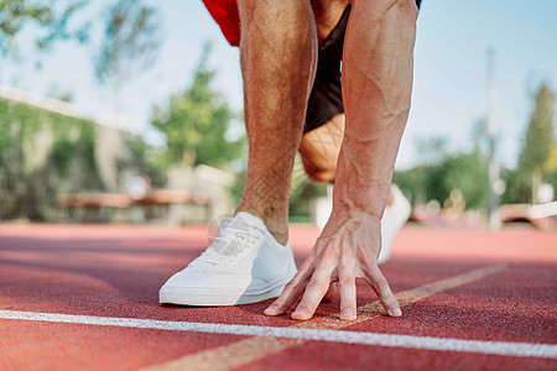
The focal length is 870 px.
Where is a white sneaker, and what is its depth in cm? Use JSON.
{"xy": [234, 267], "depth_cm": 122.4}
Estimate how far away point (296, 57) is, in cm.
130.7
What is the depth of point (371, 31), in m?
1.153
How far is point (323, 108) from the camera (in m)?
1.633
